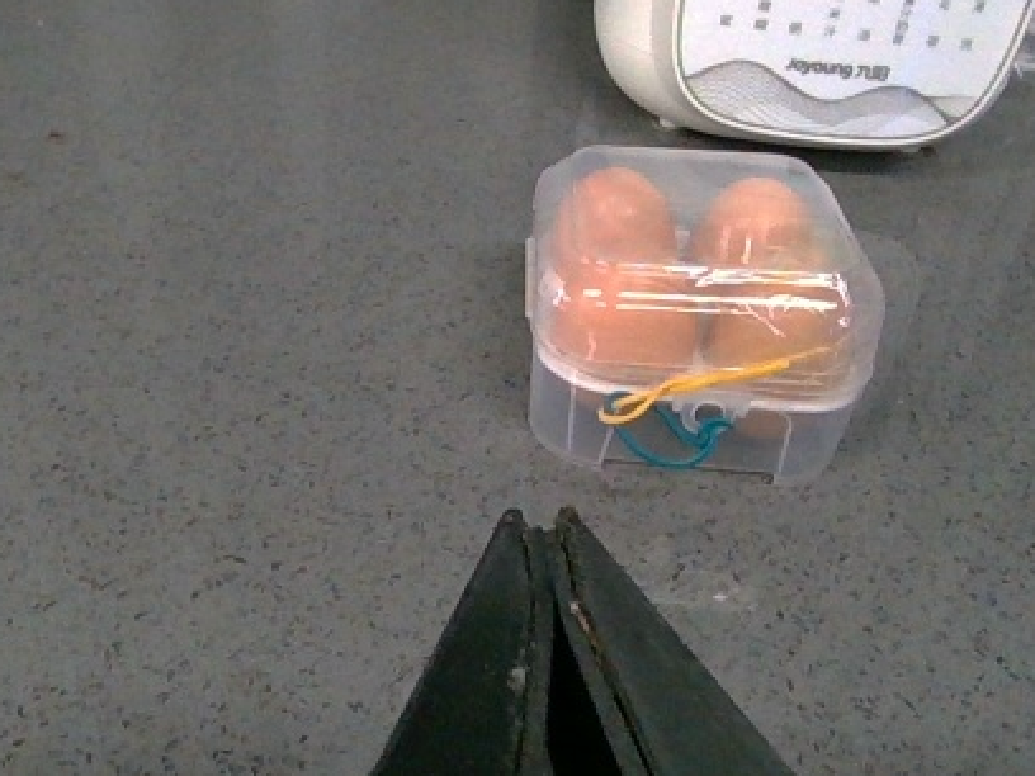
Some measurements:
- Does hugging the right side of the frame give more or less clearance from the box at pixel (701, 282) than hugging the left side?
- less
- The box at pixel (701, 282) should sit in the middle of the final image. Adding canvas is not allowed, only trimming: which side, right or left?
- left
